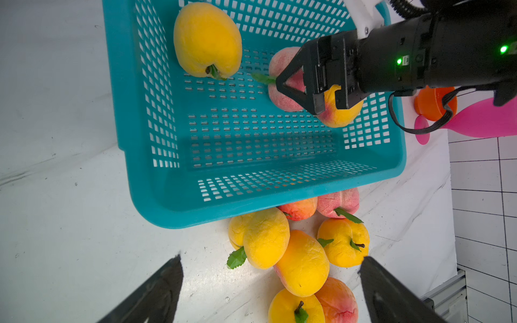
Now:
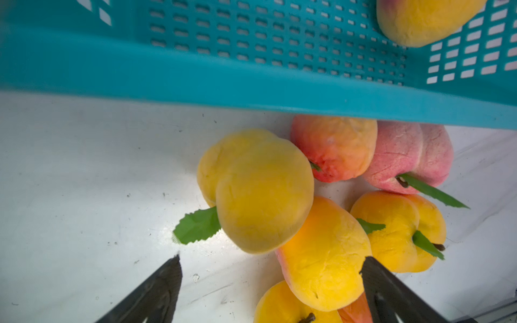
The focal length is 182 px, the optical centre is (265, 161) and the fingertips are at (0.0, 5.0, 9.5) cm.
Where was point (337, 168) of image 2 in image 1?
[299, 214]
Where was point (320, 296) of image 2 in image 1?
[302, 285]
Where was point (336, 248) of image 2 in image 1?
[305, 256]
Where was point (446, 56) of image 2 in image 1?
[350, 135]
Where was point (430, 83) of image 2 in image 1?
[346, 149]
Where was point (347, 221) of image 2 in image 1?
[310, 241]
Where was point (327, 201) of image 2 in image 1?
[298, 232]
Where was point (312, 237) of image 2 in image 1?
[292, 253]
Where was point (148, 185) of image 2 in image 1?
[195, 244]
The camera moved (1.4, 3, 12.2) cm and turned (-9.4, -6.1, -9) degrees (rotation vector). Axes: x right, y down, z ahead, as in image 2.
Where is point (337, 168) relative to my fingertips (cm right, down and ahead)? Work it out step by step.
Same point in image 1: (299, 214)
Lens distortion: small, but non-square pixels can throw off triangulation
Estimated depth ≈ 12.9 cm
Right of the camera = (x − centre x) × depth ÷ focal length = (337 − 265) × 12.9 ÷ 182 = 5.1 cm
Down from the camera = (y − centre y) × depth ÷ focal length = (168 − 161) × 12.9 ÷ 182 = 0.5 cm
Offset = (right, down, depth) − fingertips = (5.1, 0.5, 12.9) − (0.0, 5.0, 9.5) = (5.1, -4.5, 3.4) cm
Between the fingers? no
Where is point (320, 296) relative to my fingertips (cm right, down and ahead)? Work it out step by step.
Same point in image 1: (302, 285)
Lens distortion: small, but non-square pixels can throw off triangulation
Estimated depth ≈ 12.0 cm
Right of the camera ≈ 3.6 cm
Down from the camera ≈ 8.3 cm
Offset = (right, down, depth) − fingertips = (3.6, 8.3, 12.0) − (0.0, 5.0, 9.5) = (3.6, 3.3, 2.5) cm
Between the fingers? no
